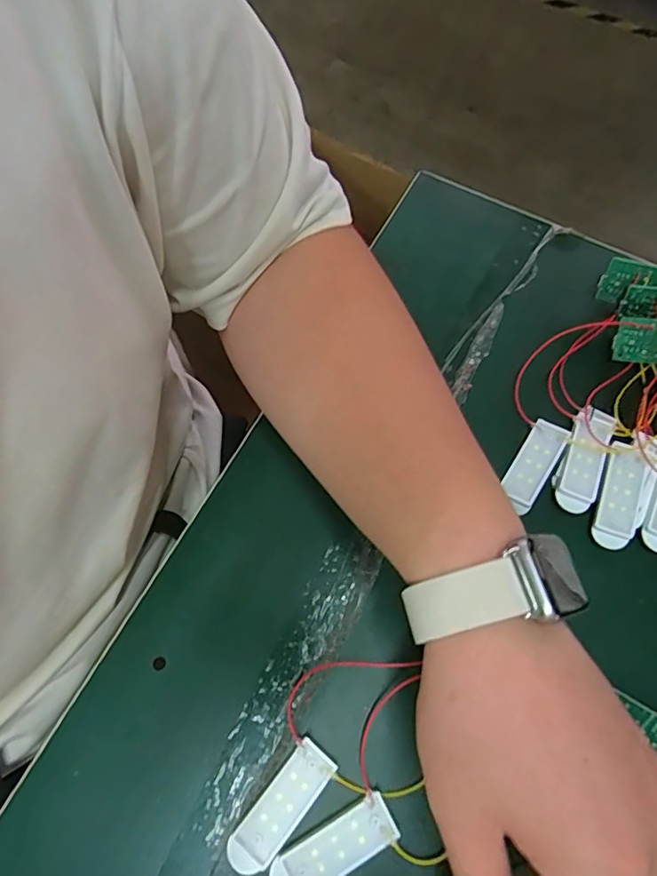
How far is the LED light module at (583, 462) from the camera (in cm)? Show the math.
Edges: (602, 412), (566, 512)
Physical size ≈ 6.0 cm
Apparent size = √((602 - 566)² + (512 - 412)²) = 106 px
Focal length ≈ 530 px
Distance = focal length · physical size / apparent size = 530 · 6.0 / 106 = 30.0 cm
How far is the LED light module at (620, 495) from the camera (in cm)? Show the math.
Edges: (636, 452), (611, 550)
Physical size ≈ 5.5 cm
Apparent size = √((636 - 611)² + (550 - 452)²) = 101 px
Distance = focal length · physical size / apparent size = 530 · 5.5 / 101 = 28.9 cm
